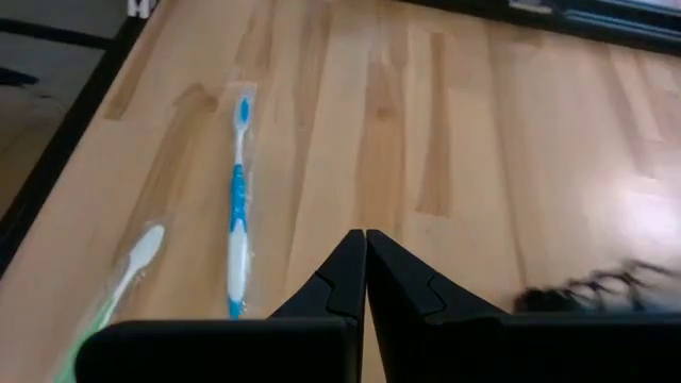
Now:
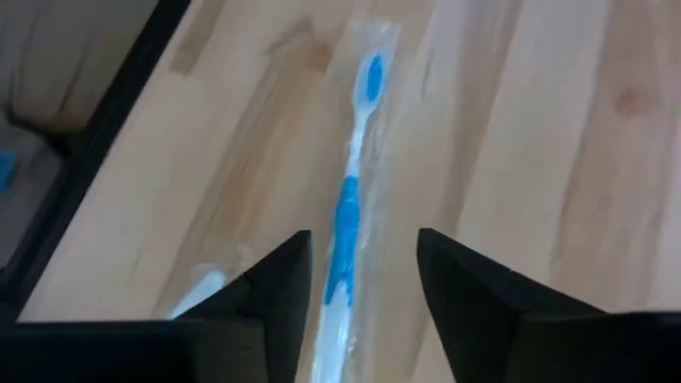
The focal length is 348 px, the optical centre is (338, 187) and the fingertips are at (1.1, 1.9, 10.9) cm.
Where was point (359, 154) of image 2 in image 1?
[241, 150]
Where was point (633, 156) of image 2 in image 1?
[388, 140]
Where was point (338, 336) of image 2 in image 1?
[241, 248]
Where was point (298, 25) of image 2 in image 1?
[193, 87]
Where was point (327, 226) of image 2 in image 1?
[226, 191]
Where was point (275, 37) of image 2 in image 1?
[178, 95]
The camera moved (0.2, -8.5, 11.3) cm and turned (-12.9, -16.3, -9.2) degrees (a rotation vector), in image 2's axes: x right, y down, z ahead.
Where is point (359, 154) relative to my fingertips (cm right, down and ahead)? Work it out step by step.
Same point in image 1: (241, 150)
Lens distortion: small
With the camera's turn undone = (241, 150) rotated by (12.9, 16.3, 9.2) degrees = (354, 62)
Disparity in y = 62 - 154 = -92 px
Pixels from centre = 62 - 187 = -125 px
Depth = (focal length * move down - pixels from centre * move ahead) / disparity = (348 * (-8.5) - (-125) * 11.3) / (-92) = (-2958 - (-1412.5)) / (-92) = -1545.5 / (-92) = 16.8 cm
Right of the camera = (x - centre x) * depth / focal length = (359 - 338) * 16.8 / 348 = 1.0 cm
Down from the camera = (y - centre y) * depth / focal length = (154 - 187) * 16.8 / 348 = -1.6 cm
Offset = (right, down, depth) - fingertips = (1.0, -1.6, 16.8) - (1.1, 1.9, 10.9) = (-0.1, -3.5, 5.9) cm
Between the fingers? no
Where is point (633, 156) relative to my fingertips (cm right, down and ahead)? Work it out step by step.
Same point in image 1: (388, 140)
Lens distortion: small
With the camera's turn undone = (388, 140) rotated by (12.9, 16.3, 9.2) degrees = (518, 66)
Disparity in x = 518 - 633 = -115 px
Pixels from centre = 518 - 338 = 180 px
Depth = (focal length * move right - pixels from centre * move ahead) / disparity = (348 * 0.2 - 180 * 11.3) / (-115) = (69.6 - 2034) / (-115) = -1964.4 / (-115) = 17.1 cm
Right of the camera: about 14.7 cm
Down from the camera: about -1.5 cm
Offset = (right, down, depth) - fingertips = (14.7, -1.5, 17.1) - (1.1, 1.9, 10.9) = (13.6, -3.4, 6.2) cm
Between the fingers? no
